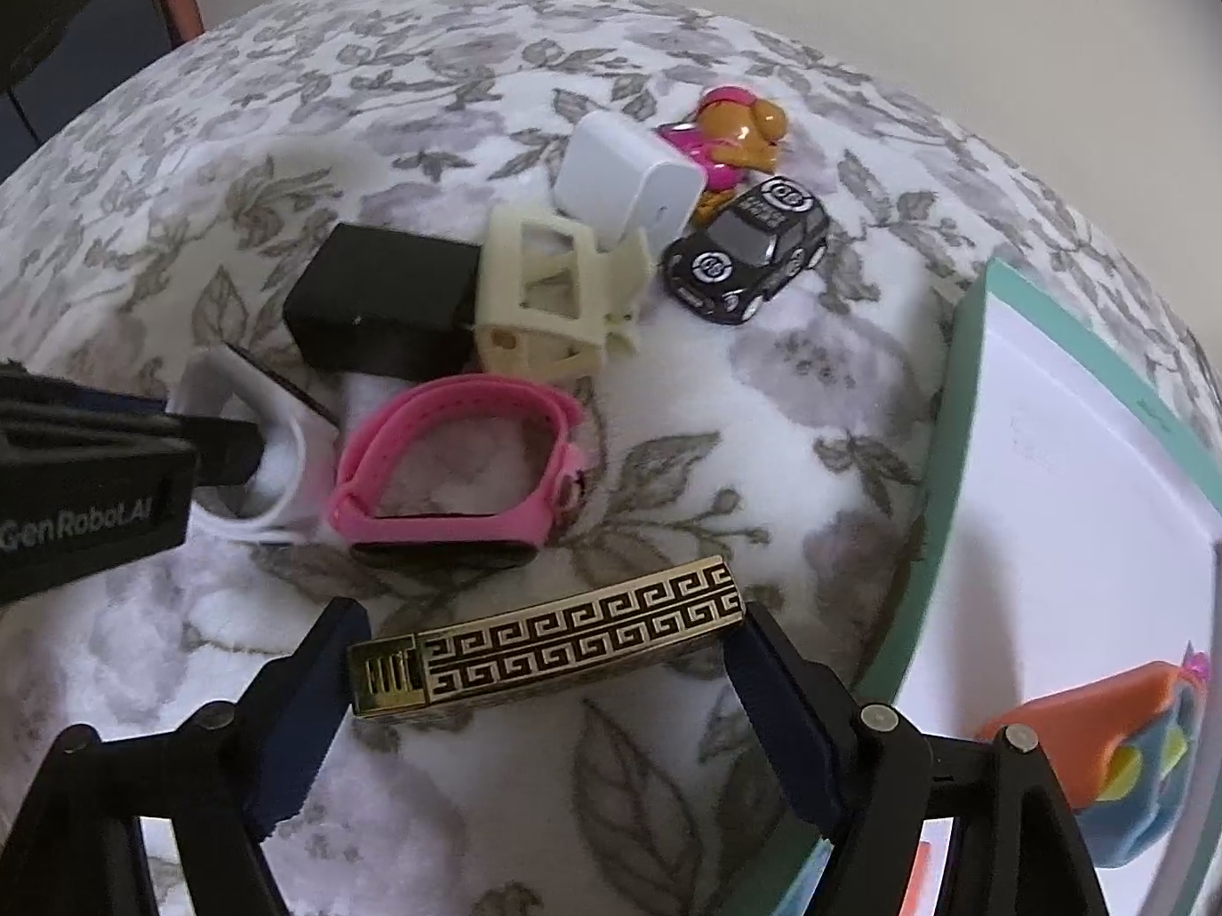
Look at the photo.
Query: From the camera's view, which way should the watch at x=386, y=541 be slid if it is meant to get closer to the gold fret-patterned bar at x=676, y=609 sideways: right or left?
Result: right
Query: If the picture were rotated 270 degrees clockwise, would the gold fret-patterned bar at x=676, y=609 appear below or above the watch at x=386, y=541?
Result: above
